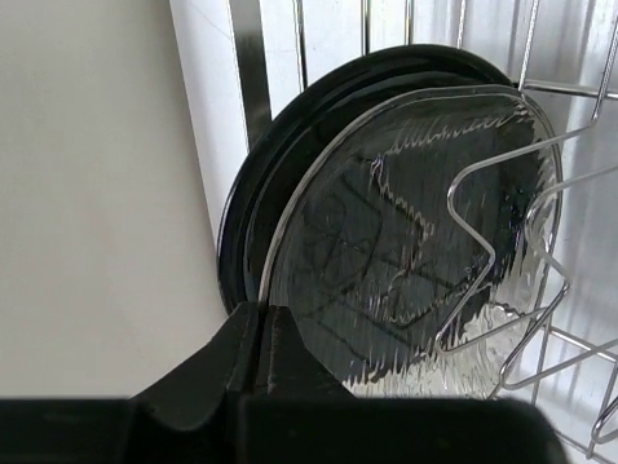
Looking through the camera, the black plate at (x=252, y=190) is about 16.8 cm away.
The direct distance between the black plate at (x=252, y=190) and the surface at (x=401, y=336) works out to 9.2 cm.
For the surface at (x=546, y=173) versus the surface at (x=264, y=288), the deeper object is the surface at (x=546, y=173).
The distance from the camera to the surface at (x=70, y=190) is 42.7 cm.
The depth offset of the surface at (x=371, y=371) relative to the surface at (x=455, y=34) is -3.7 cm.
